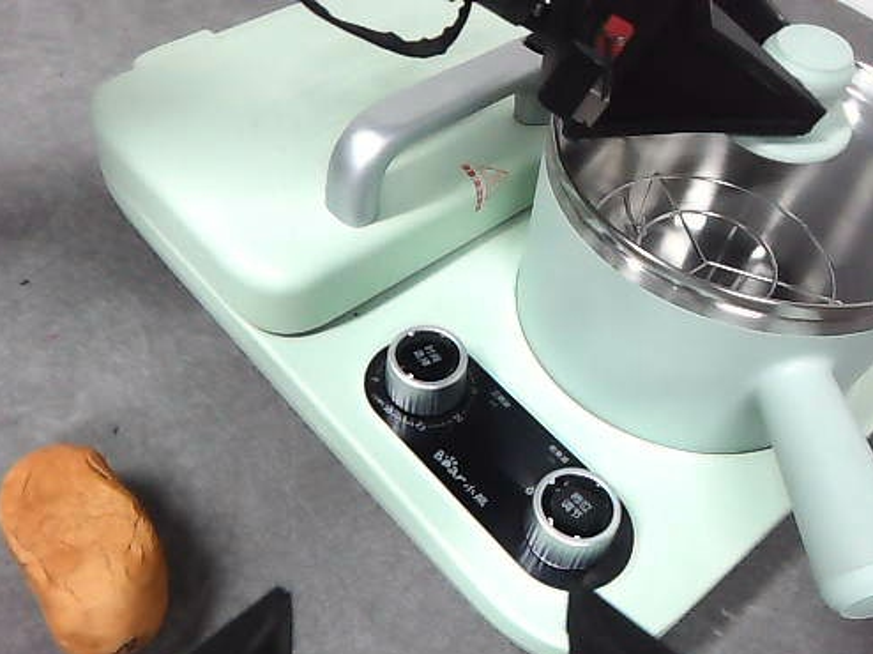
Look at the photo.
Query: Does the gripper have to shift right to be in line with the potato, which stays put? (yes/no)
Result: no
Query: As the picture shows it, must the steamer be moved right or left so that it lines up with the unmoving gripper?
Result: left
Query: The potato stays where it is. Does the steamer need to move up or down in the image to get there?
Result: down
